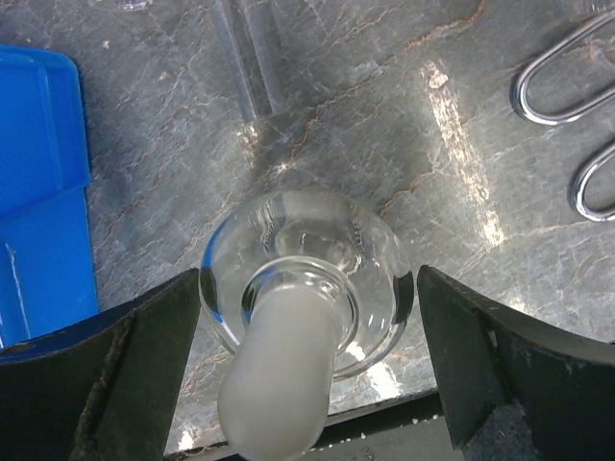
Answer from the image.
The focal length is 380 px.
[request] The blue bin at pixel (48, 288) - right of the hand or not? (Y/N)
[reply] N
